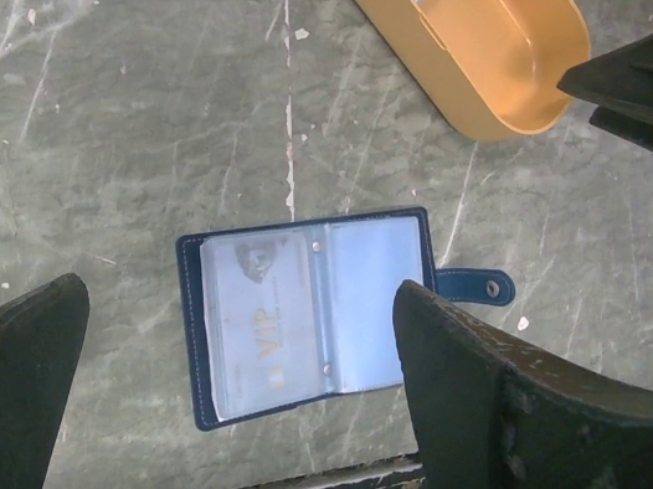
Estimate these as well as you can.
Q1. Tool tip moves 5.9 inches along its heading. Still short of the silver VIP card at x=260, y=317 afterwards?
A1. no

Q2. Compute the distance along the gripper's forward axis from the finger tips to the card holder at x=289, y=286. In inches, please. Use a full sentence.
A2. Measured along the approach axis, the fingertips are short of the card holder at x=289, y=286 by 3.1 inches.

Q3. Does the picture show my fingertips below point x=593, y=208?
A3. Yes.

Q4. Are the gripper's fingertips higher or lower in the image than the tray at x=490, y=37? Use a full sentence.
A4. In the image, the gripper's fingertips appear lower than the tray at x=490, y=37.

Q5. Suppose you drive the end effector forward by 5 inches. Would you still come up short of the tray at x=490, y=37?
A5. yes

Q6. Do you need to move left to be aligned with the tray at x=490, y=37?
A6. no

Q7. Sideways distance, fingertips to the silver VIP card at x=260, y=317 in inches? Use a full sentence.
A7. To line the gripper up with the silver VIP card at x=260, y=317, it needs to move 0.2 inches to the right.

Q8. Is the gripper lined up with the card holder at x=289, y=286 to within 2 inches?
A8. no

